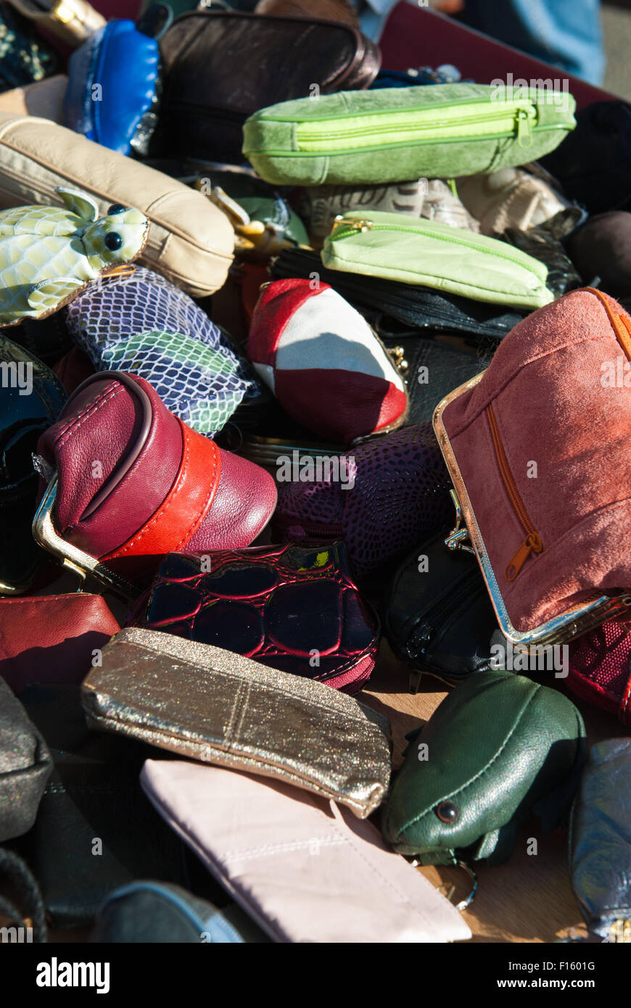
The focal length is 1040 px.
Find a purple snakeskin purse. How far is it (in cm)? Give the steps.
Location: (270, 609)
Opposite edges: (153, 583), (377, 633)
Size in the image = √((377 − 153)² + (633 − 583)²) = 230 px
Real size ≈ 9.9 cm
Distance = focal length × real size / size in the image = 1040 × 9.9 / 230 = 44.8 cm
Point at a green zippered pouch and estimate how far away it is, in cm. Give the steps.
Location: (406, 132)
Opposite edges: (243, 147), (573, 120)
Size in the image = √((573 − 243)² + (147 − 120)²) = 331 px
Real size ≈ 19.5 cm
Distance = focal length × real size / size in the image = 1040 × 19.5 / 331 = 61.3 cm
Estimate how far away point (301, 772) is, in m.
0.396
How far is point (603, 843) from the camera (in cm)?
39.8
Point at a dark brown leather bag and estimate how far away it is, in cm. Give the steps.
Location: (249, 75)
Opposite edges: (162, 103), (364, 36)
Size in the image = √((364 − 162)² + (103 − 36)²) = 213 px
Real size ≈ 14.0 cm
Distance = focal length × real size / size in the image = 1040 × 14.0 / 213 = 68.4 cm
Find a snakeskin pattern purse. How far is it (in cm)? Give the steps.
Location: (162, 346)
Opposite edges: (85, 291), (239, 401)
Size in the image = √((239 − 85)² + (401 − 291)²) = 189 px
Real size ≈ 9.6 cm
Distance = focal length × real size / size in the image = 1040 × 9.6 / 189 = 52.8 cm
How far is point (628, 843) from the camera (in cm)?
39.4
